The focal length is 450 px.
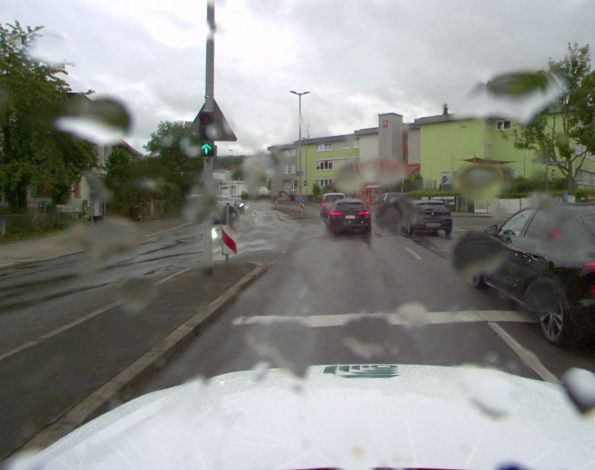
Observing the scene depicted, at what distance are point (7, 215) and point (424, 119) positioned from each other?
43.8m

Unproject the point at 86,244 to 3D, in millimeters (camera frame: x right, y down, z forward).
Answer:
(-7813, 246, 18413)

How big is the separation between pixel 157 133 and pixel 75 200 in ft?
35.5

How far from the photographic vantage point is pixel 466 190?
41920 mm

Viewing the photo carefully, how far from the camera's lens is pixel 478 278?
6.97 m

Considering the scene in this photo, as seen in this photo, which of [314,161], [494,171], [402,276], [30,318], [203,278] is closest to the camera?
[30,318]

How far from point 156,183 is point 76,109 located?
33.3 feet

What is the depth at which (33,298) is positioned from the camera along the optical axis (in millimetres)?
8177

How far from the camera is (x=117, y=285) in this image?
885cm

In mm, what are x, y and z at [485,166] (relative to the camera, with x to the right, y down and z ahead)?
(22385, -7992, 50411)

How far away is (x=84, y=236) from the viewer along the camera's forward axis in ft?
70.6

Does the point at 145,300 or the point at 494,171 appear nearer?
the point at 145,300

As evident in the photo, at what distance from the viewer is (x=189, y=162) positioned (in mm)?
41656

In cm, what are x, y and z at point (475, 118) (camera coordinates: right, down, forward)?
(2142, -1373, 5065)

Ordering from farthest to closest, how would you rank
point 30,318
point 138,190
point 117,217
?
point 138,190, point 117,217, point 30,318

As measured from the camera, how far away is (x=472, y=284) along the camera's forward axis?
7445mm

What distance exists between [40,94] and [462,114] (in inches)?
1689

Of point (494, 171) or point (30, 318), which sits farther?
point (494, 171)

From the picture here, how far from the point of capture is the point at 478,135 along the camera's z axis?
50554 millimetres

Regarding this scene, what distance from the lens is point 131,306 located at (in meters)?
6.34

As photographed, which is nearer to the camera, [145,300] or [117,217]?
[145,300]

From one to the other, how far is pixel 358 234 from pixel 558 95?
891 inches

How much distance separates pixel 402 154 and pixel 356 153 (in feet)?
40.9
